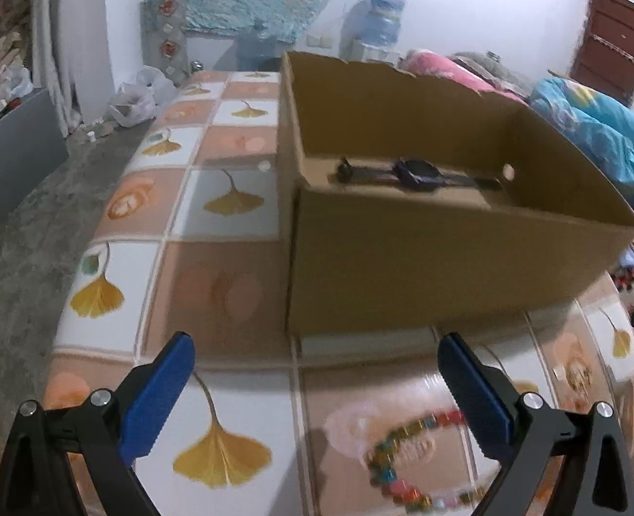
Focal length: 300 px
* **point 206,49 behind point 217,309 (depth):** 133 centimeters
* **depth gap point 332,114 vs point 499,358:** 9 centimeters
* **point 459,293 range from camera:** 15 centimeters
* **estimated depth of point 307,3:** 140 centimeters
* **range point 499,358 to point 459,293:** 8 centimeters
* **point 104,128 camera range:** 119 centimeters
